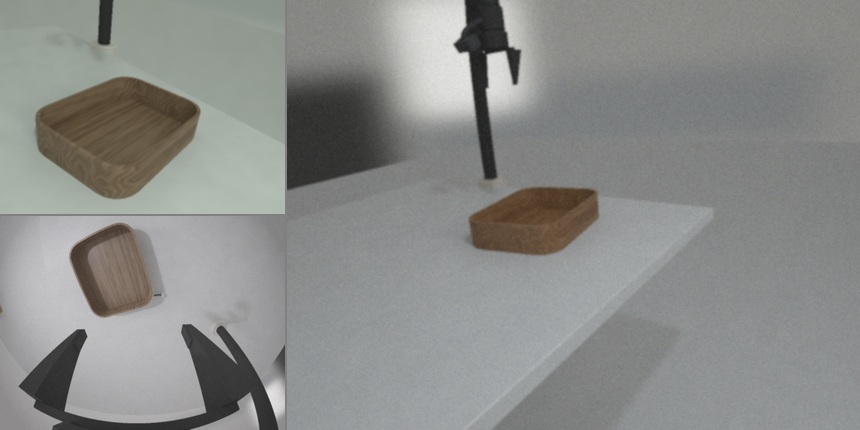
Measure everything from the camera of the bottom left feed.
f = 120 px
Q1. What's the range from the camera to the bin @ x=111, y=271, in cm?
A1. 35.0 cm, roughly.

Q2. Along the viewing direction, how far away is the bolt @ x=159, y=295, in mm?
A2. Close to 384 mm.

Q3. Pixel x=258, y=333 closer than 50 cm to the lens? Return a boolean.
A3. false

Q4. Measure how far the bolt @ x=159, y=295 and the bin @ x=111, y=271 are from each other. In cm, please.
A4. approx 18.3 cm

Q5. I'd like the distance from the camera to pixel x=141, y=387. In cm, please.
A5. Estimated at 193.1 cm.

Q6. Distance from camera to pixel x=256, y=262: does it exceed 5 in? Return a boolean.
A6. true

